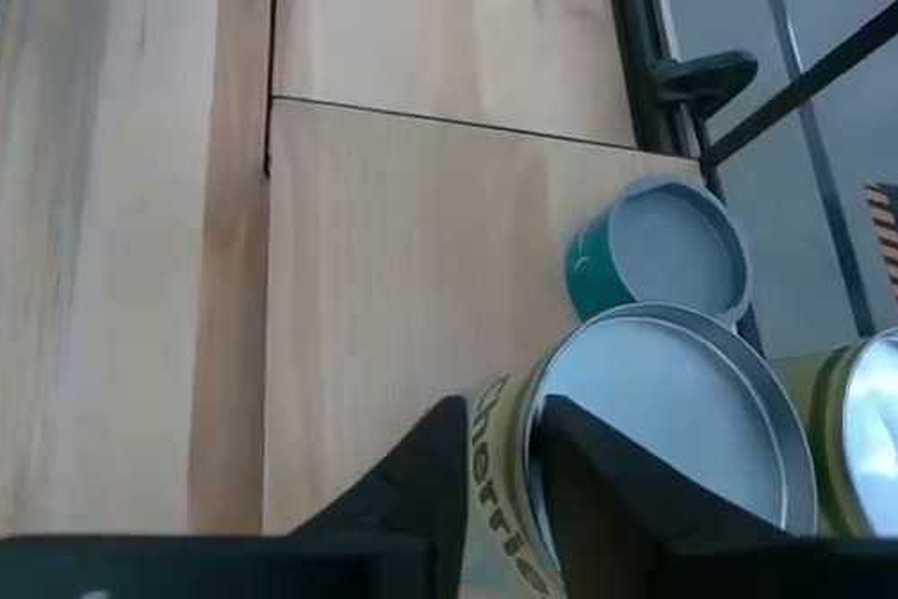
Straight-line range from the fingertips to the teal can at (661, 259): 5.4 inches.
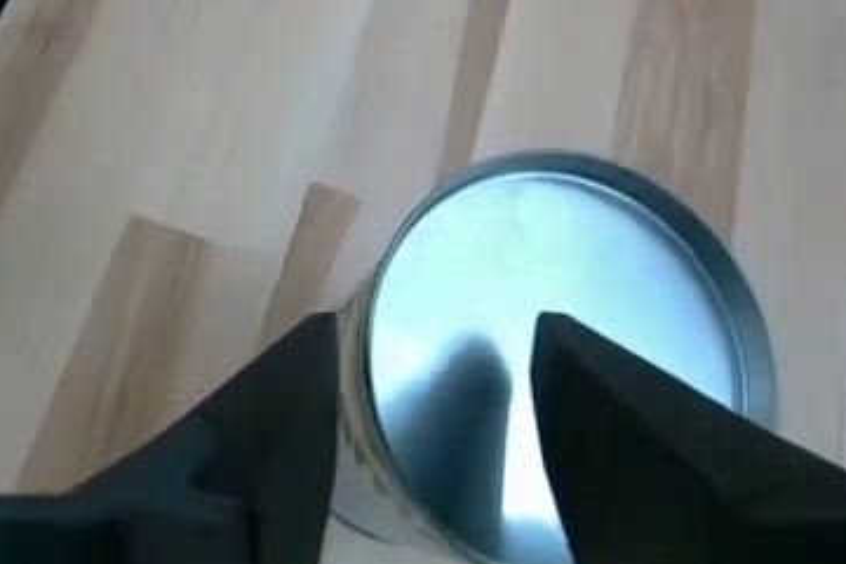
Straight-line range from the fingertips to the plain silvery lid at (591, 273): 1.1 inches.
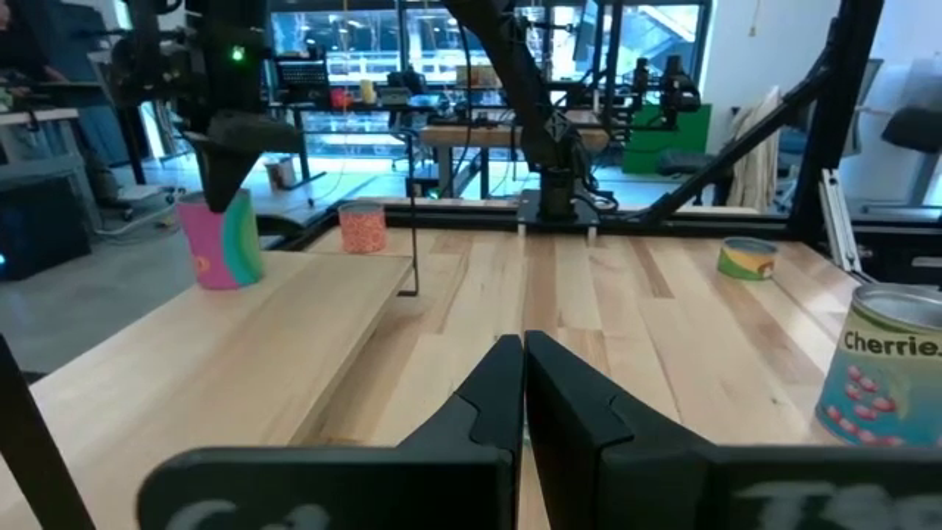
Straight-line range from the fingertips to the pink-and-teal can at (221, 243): 16.1 inches.
